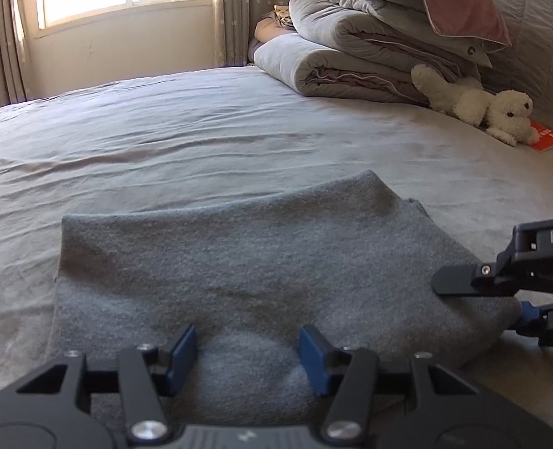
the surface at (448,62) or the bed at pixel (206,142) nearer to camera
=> the bed at pixel (206,142)
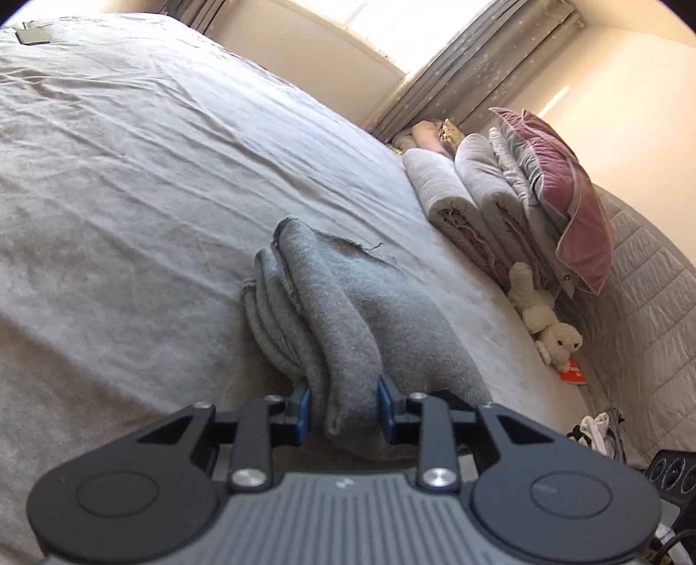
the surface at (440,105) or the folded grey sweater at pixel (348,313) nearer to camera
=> the folded grey sweater at pixel (348,313)
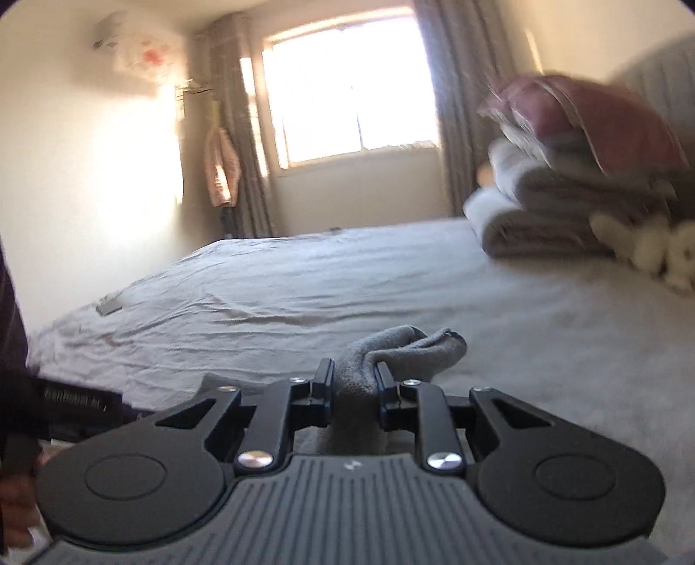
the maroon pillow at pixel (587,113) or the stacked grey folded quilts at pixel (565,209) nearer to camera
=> the maroon pillow
